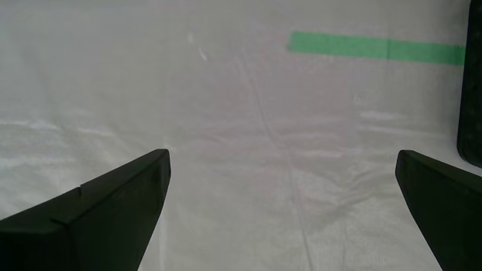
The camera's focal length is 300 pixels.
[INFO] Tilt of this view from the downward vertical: 9°
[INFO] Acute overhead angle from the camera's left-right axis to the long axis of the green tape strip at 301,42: 3°
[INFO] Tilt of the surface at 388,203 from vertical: 90°
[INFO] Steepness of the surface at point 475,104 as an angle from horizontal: 83°
